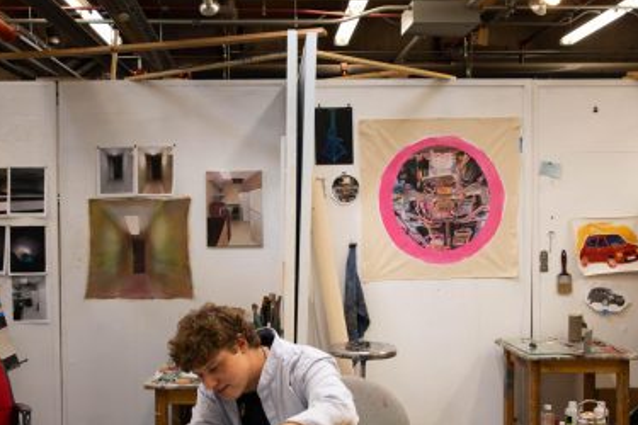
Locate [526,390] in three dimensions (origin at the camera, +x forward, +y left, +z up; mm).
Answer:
(4544, -1245, -1071)

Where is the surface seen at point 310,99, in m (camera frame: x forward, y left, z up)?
(3.31, 0.04, 0.50)

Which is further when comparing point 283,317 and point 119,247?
point 119,247

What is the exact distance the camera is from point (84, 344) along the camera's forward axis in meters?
4.46

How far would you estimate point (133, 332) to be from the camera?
14.7 ft

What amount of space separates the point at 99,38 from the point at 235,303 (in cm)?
248

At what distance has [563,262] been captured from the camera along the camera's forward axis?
4666 mm

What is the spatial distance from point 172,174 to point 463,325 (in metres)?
2.00

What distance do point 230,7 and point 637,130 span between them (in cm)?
278

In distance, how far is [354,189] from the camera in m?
4.59

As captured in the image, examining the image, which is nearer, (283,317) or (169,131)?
(283,317)

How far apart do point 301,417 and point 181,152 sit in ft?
9.52

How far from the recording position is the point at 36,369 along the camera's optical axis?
174 inches

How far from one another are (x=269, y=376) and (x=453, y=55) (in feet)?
18.1

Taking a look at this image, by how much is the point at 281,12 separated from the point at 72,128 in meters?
2.37

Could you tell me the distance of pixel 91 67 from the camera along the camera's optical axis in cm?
684

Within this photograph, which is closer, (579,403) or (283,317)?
(283,317)

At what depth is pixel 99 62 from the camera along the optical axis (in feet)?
22.3

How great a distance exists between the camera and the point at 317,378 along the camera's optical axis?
2070mm

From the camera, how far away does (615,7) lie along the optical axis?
4.80m

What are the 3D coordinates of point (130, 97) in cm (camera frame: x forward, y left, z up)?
(450, 114, 69)
